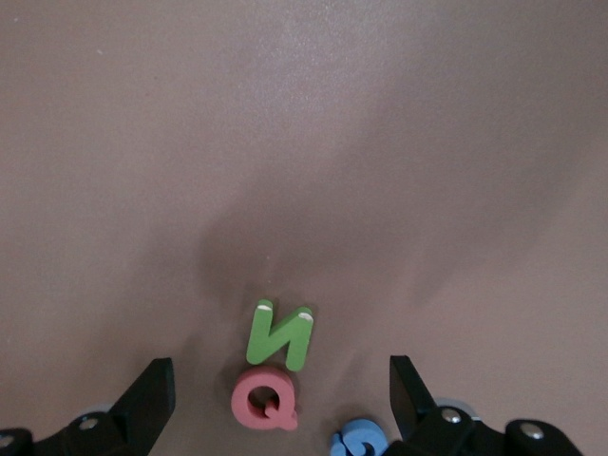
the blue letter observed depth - 195 millimetres
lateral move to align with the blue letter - 39 millimetres to the right
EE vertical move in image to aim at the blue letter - down
